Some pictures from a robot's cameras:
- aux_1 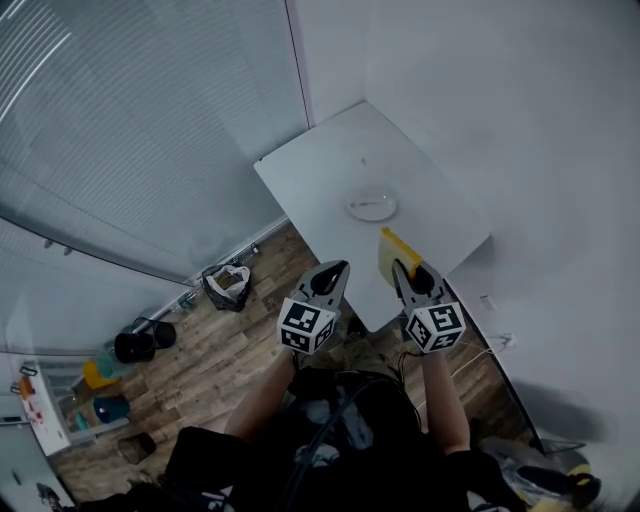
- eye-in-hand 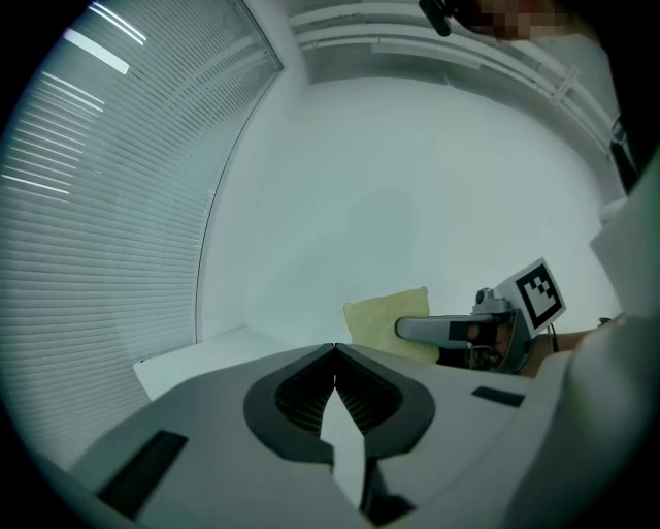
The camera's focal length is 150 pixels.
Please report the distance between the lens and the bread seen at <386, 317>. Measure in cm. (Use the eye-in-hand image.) The camera's distance to the bread seen at <386, 317> comes out to 18.1 cm.
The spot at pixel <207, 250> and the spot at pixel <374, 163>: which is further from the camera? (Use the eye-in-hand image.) Between the spot at pixel <207, 250> and the spot at pixel <374, 163>, the object deeper in the scene is the spot at pixel <374, 163>.
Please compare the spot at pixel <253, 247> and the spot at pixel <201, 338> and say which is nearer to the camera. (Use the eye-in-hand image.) In the comparison between the spot at pixel <253, 247> and the spot at pixel <201, 338>, the closer to the camera is the spot at pixel <201, 338>.
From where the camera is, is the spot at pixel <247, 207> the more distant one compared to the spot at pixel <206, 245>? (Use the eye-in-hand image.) Yes
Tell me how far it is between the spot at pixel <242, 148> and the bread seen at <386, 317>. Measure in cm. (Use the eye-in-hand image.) Measured in 3D, the distance from the spot at pixel <242, 148> to the bread seen at <386, 317> is 90.0 cm.
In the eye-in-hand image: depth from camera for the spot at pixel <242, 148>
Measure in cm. Relative to the camera, the spot at pixel <242, 148> sits at a depth of 59.1 cm.
